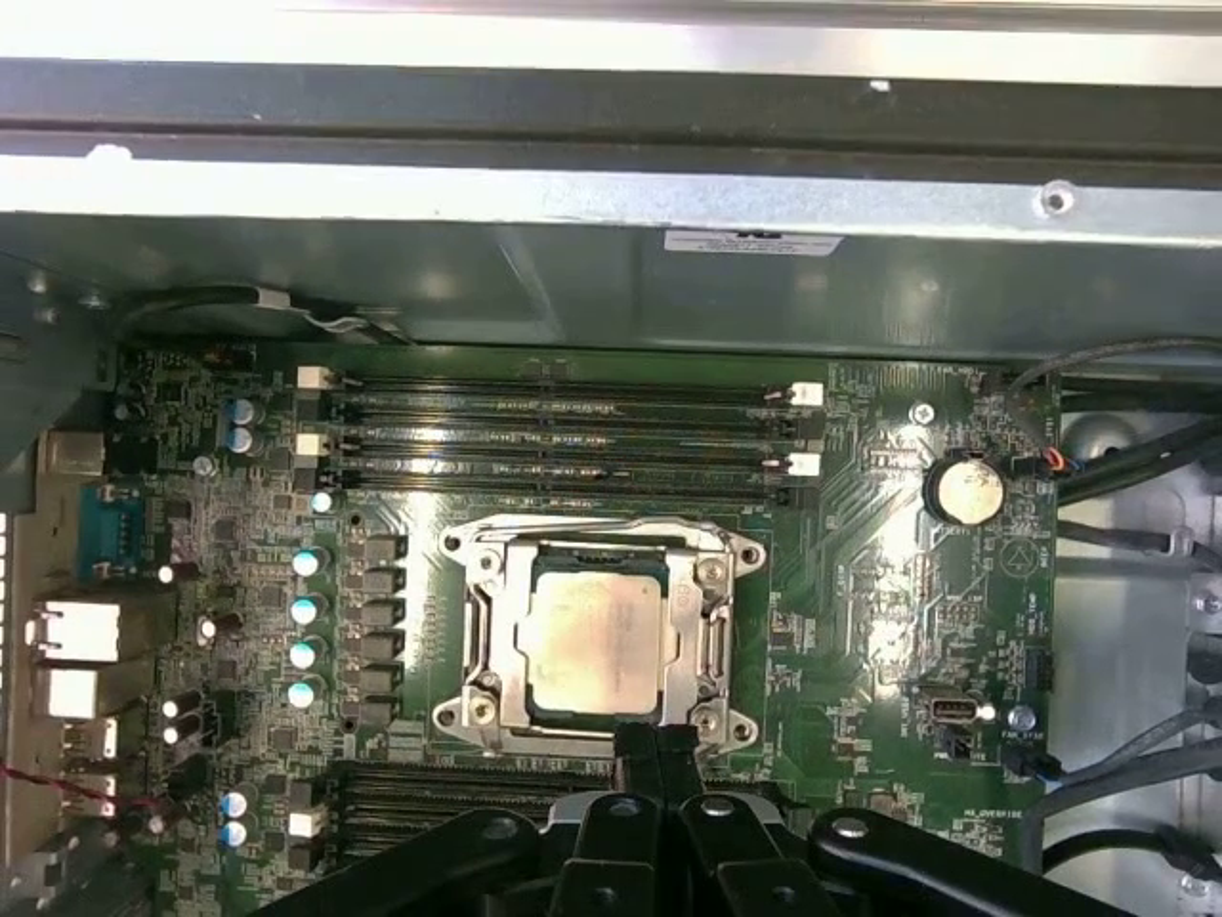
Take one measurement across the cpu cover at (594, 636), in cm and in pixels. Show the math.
Real size ≈ 8.2 cm
Opposite edges: (464, 631), (731, 643)
Size in pixels = √((731 − 464)² + (643 − 631)²) = 267 px
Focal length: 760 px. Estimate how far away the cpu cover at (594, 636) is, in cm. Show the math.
Distance from the camera = focal length × real size / size in pixels = 760 × 8.2 / 267 = 23.3 cm
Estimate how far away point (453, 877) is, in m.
0.10
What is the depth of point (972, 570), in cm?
23.5
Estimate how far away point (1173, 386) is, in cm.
24.7
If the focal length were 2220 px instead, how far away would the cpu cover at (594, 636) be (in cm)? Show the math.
Distance from the camera = focal length × real size / size in pixels = 2220 × 8.2 / 267 = 68.2 cm
